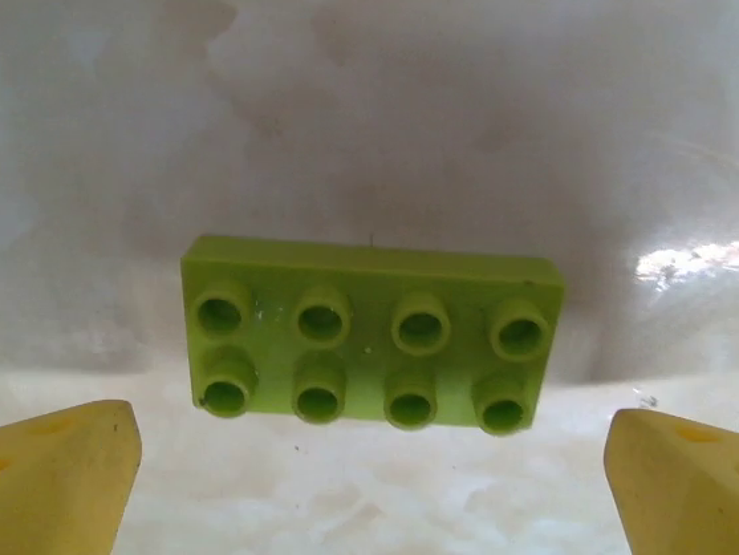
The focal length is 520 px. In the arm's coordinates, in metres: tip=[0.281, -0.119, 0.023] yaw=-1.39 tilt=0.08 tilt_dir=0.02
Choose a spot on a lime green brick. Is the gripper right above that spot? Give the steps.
Lime green brick: at (317, 332)
Spot straight below the gripper: (373, 423)
Offset right in the picture ≈ -0.010 m
Offset up in the picture ≈ 0.020 m
Picture right, in the arm's axes = (cos(yaw), sin(yaw)) = (cos(-1.39), sin(-1.39)) = (0.180, -0.984)
Picture up, in the arm's axes = (-sin(yaw), cos(yaw)) = (0.984, 0.180)
Move = offset right · picture right + offset up · picture up = -0.010 · (0.180, -0.984) + 0.020 · (0.984, 0.180) = (0.018, 0.013) m
Target = tip + move = (0.281, -0.119) + (0.018, 0.013) = (0.299, -0.106) m
Length of the move = √(0.018² + 0.013²) = 0.022 m
Lined up (within 0.02 m)? 0.022 ≥ 0.02, so no
